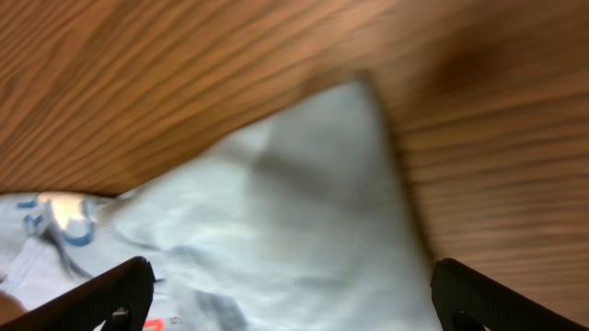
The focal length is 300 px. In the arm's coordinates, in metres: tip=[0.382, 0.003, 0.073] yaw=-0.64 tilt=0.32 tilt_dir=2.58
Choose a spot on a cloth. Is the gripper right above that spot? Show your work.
Cloth: at (269, 228)
Going straight down, the gripper lands at: (330, 184)
Offset right in the picture ≈ -0.031 m
Offset up in the picture ≈ -0.032 m
Picture right, in the arm's axes = (cos(yaw), sin(yaw)) = (cos(-0.64), sin(-0.64)) = (0.802, -0.597)
Picture up, in the arm's axes = (-sin(yaw), cos(yaw)) = (0.597, 0.802)
Move = offset right · picture right + offset up · picture up = -0.031 · (0.802, -0.597) + (-0.032) · (0.597, 0.802) = (-0.044, -0.007) m
Goal = tip + move = (0.382, 0.003) + (-0.044, -0.007) = (0.338, -0.004) m
Length of the move = √((-0.044)² + (-0.007)²) = 0.045 m
Lined up (within 0.02 m)? 0.045 ≥ 0.02, so no
